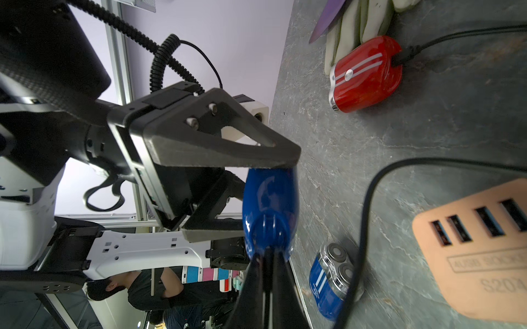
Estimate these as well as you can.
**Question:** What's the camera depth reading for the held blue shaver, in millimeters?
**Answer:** 93 mm

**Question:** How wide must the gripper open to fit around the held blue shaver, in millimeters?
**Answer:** 30 mm

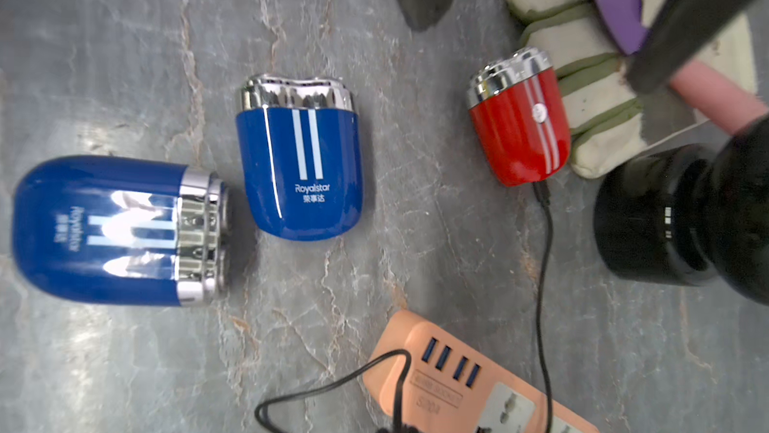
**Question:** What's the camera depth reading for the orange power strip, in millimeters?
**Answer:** 184 mm

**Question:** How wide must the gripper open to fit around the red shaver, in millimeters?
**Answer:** 52 mm

